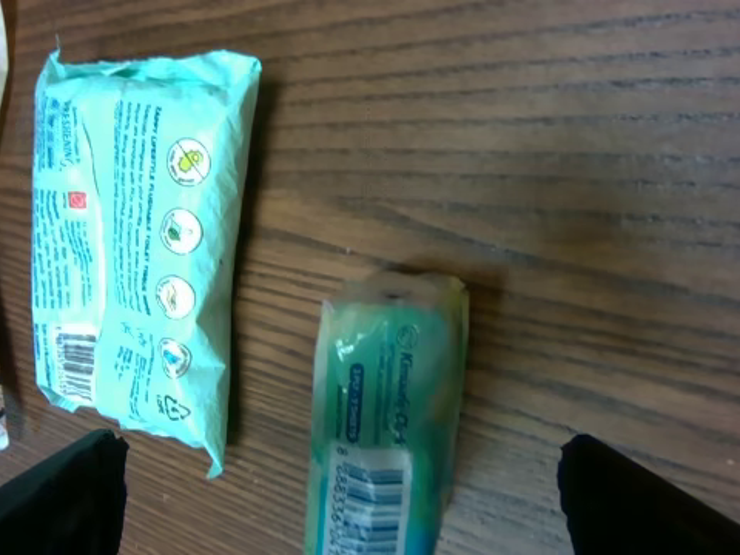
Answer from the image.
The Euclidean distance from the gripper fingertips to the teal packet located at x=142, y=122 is 11 centimeters.
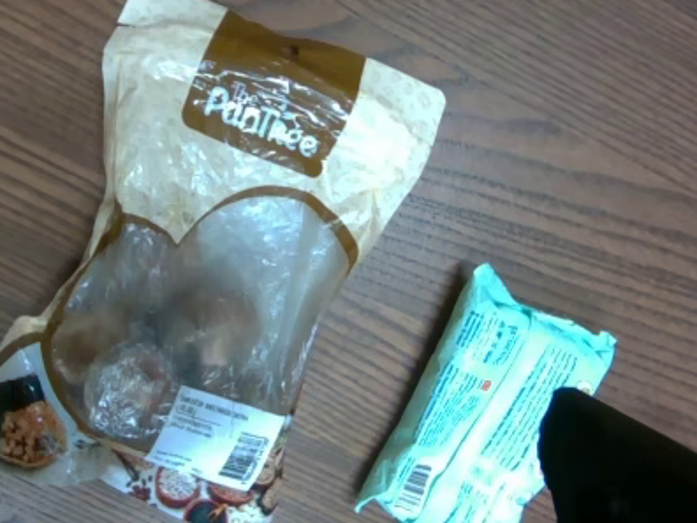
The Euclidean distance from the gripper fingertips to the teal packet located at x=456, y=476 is 21 centimeters.
